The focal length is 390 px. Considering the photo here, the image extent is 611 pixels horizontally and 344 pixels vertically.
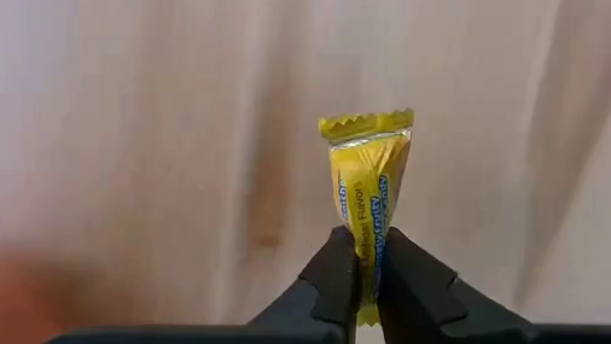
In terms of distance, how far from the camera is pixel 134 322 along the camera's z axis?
0.476 feet

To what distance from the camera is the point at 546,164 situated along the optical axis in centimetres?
13.7

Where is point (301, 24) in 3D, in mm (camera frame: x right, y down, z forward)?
(-1, -49, 130)

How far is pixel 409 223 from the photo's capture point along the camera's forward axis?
14.0cm

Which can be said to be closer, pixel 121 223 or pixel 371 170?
pixel 371 170

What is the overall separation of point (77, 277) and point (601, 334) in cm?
15.4

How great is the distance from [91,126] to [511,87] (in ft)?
0.474

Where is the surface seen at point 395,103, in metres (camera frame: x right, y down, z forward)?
(0.031, -0.024, 0.134)

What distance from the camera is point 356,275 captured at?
8.1 centimetres

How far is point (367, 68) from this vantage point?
5.21 inches

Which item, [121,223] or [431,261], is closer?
[431,261]

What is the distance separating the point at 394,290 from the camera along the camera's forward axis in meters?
0.079

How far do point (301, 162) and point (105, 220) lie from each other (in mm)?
70

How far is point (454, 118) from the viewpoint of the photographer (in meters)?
0.135

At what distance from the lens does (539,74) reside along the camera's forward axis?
0.435 feet

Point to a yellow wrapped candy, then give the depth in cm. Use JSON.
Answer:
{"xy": [367, 181], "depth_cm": 8.3}

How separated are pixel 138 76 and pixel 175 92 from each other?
0.042 feet
